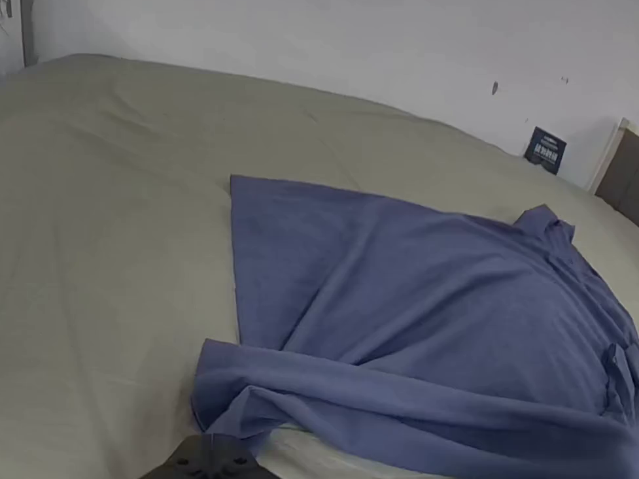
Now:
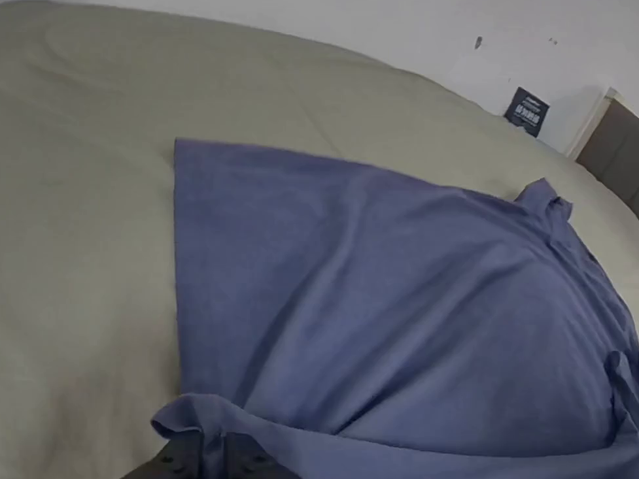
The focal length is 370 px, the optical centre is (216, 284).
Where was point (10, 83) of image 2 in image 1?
[92, 126]
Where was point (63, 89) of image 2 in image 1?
[137, 134]
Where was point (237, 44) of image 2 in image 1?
[277, 100]
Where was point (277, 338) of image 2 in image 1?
[306, 307]
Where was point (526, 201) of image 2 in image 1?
[524, 223]
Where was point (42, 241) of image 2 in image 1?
[135, 239]
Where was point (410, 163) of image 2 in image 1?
[420, 195]
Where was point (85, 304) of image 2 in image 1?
[169, 279]
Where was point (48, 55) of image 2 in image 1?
[120, 106]
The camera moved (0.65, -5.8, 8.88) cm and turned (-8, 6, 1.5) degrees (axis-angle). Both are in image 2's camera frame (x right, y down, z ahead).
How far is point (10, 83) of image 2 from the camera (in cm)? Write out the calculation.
Same point in image 1: (92, 126)
Lens distortion: too large to triangulate
Estimated depth ~ 38.8 cm
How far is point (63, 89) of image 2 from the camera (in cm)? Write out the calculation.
Same point in image 1: (137, 134)
Lens distortion: too large to triangulate
Estimated depth ~ 38.6 cm
